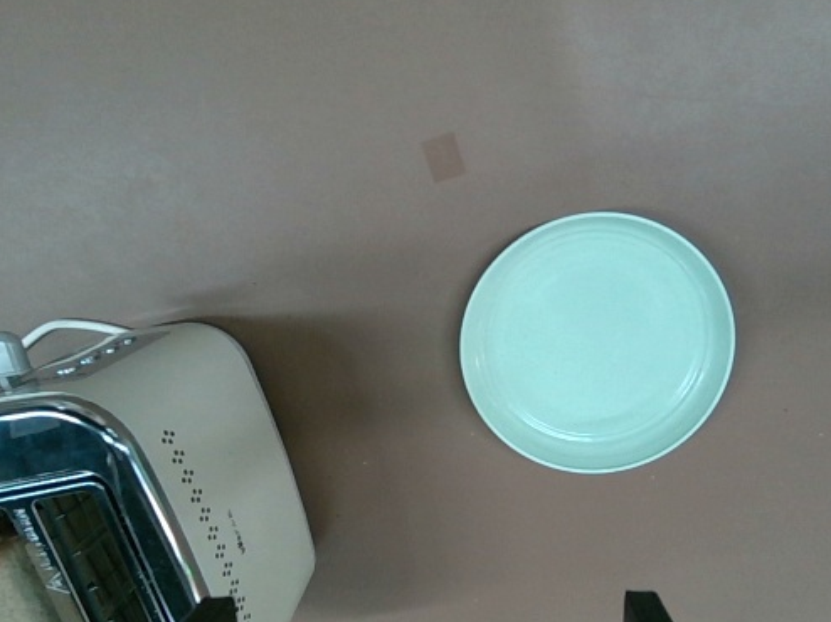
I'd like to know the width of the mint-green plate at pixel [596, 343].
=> approx. 202 millimeters
